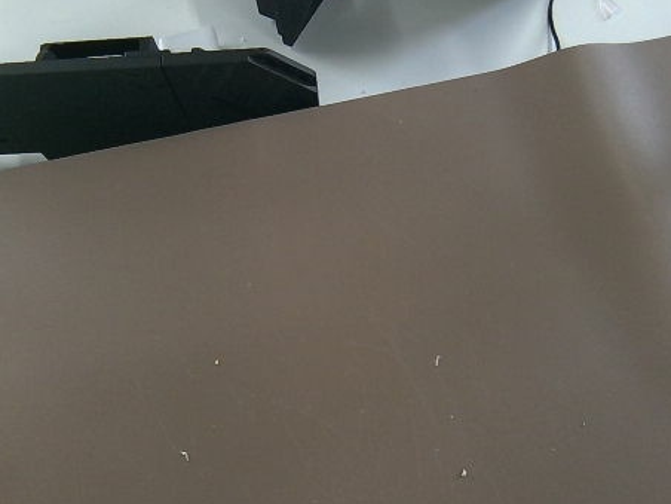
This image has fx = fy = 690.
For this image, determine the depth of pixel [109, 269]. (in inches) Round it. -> 19 in
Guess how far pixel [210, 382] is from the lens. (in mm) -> 457 mm
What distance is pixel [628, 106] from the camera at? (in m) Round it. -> 0.51 m
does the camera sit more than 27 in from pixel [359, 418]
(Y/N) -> N
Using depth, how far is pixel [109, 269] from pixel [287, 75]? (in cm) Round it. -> 19 cm
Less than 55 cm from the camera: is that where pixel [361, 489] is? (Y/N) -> Y
